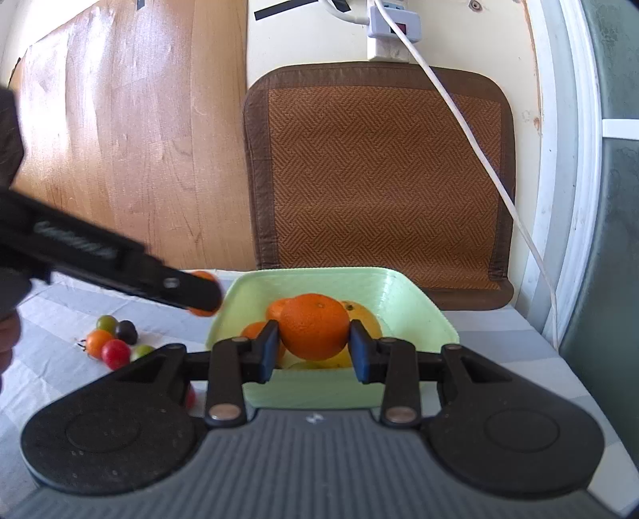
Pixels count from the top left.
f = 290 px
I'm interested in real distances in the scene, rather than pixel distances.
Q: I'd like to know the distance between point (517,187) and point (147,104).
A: 60.6 centimetres
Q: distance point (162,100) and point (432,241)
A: 47.1 centimetres
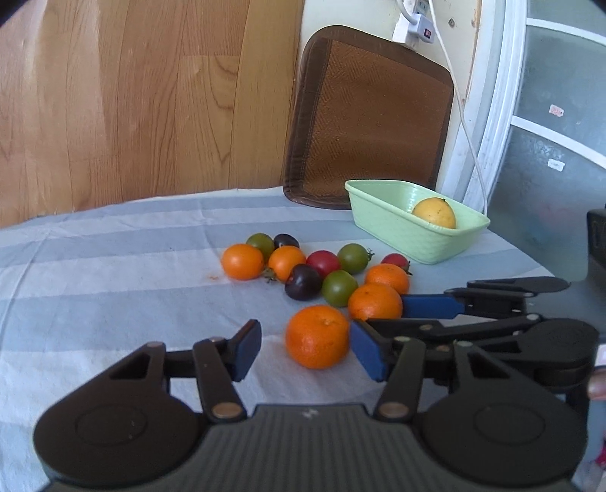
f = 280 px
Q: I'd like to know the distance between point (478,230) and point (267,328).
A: 28.3 centimetres
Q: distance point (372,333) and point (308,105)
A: 39.9 centimetres
